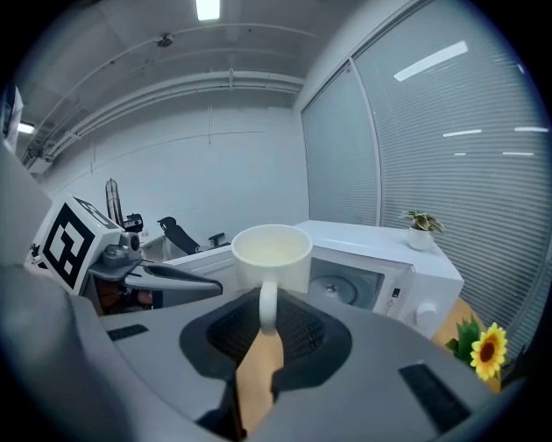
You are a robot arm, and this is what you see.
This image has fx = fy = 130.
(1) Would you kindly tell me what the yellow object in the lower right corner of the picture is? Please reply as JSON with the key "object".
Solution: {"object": "sunflower"}
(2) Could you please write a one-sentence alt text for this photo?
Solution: A fisheye view from a gripper holding a pale mug in front of an open white microwave in an office-like room.
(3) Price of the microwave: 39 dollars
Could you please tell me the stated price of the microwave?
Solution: 39 dollars
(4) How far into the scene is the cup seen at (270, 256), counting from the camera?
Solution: Around 0.15 m.
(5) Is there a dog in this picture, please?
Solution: No, there isn't.
